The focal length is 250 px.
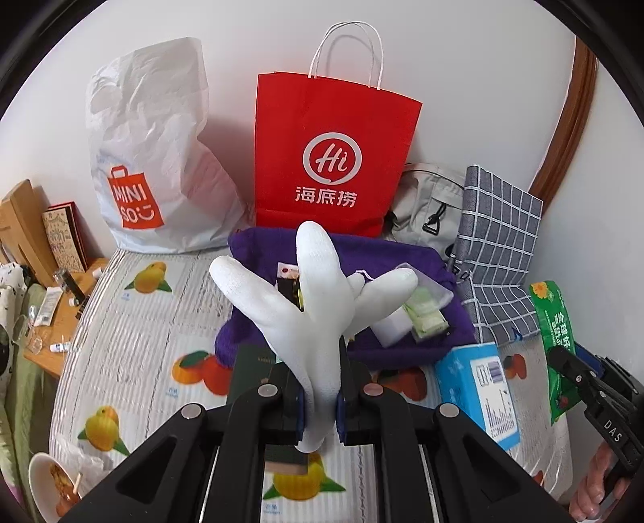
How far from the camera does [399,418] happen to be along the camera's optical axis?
0.062 m

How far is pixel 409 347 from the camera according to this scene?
0.322 m

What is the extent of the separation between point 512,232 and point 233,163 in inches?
22.19

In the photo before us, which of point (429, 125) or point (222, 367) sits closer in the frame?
point (222, 367)

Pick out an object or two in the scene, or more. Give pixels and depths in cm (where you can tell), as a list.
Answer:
- blue box (478, 390): 23.0 cm
- fruit-print tablecloth (133, 345): 25.5 cm
- red paper bag (333, 160): 32.8 cm
- bowl (48, 478)
- purple cloth (402, 350)
- grey backpack (426, 200): 40.3 cm

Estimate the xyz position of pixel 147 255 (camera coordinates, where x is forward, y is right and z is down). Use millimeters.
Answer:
(351, -292, -41)

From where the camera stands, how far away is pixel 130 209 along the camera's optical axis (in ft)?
0.847

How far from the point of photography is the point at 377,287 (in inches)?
5.20

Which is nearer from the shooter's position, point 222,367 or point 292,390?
point 292,390

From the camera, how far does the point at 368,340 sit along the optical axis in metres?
0.321

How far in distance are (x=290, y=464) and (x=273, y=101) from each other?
39.8 cm

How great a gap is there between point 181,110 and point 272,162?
0.158m

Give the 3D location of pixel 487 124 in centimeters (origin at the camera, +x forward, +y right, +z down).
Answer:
(36.6, 37.1, -34.1)

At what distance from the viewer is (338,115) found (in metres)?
0.276

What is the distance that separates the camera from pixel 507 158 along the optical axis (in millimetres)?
422

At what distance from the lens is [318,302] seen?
0.359ft

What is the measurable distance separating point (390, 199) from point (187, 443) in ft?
1.337

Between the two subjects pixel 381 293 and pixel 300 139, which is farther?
pixel 300 139
